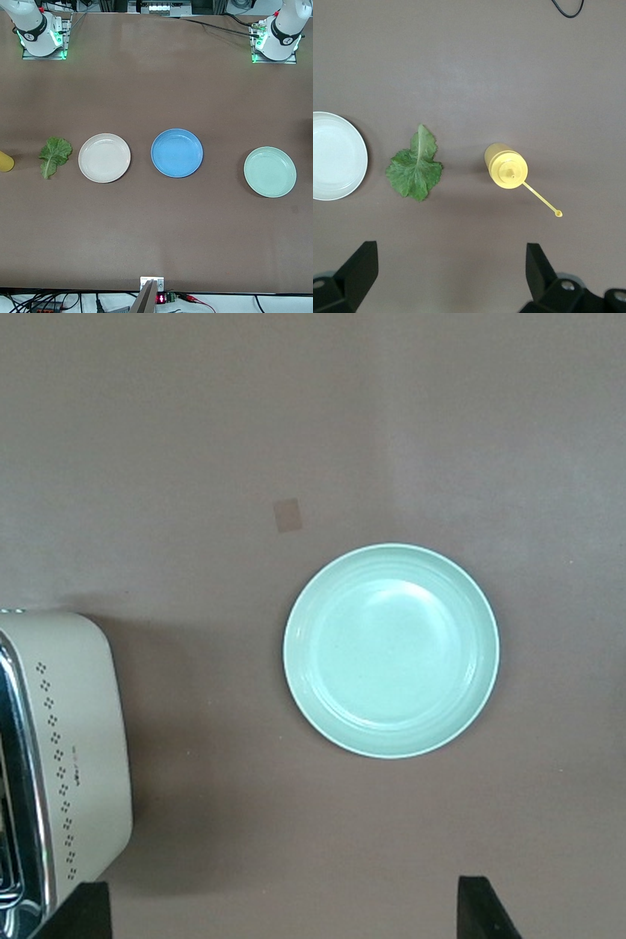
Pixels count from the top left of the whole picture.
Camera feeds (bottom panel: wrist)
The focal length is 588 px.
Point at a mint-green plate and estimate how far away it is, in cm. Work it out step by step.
Position in the image: (392, 650)
Edge pixels: (391, 543), (391, 758)
Size in the image = 758 - 543 = 215 px
Physical size ≈ 20.1 cm
Depth = focal length × physical size / size in the image = 588 × 20.1 / 215 = 55.0 cm
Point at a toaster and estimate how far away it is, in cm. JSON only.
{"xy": [70, 740], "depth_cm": 45.6}
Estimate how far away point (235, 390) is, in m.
0.548
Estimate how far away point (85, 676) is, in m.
0.497
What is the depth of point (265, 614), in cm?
56.7
